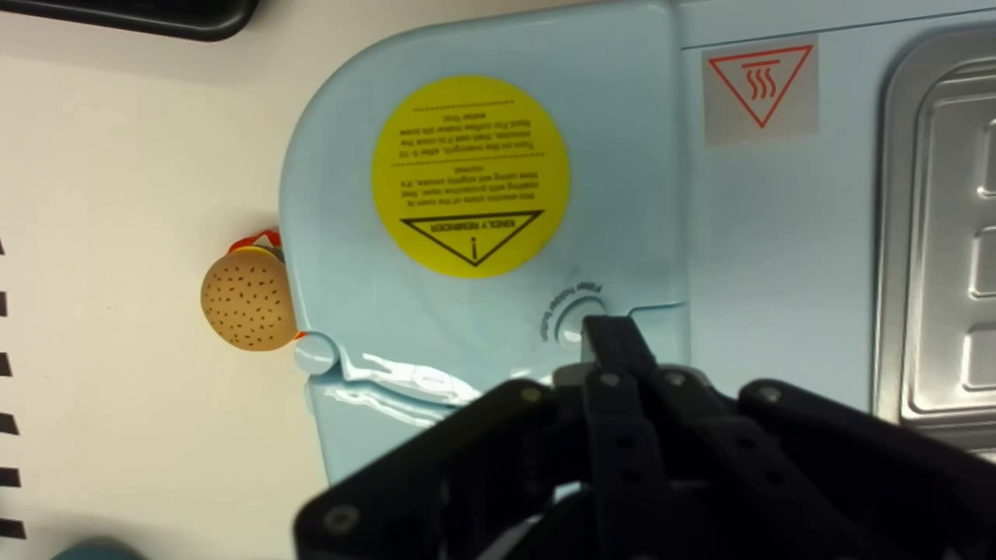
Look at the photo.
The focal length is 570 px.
the yellow round sticker located at (x=468, y=173) grasp width ... 6.4 cm
shallower of the toy burger located at (x=247, y=306) and the yellow round sticker located at (x=468, y=173) ... The yellow round sticker
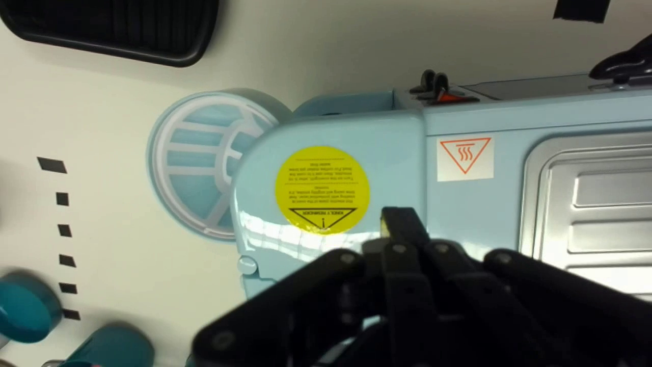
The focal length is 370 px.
the round yellow sticker located at (x=322, y=184) grasp width ... 6.4 cm
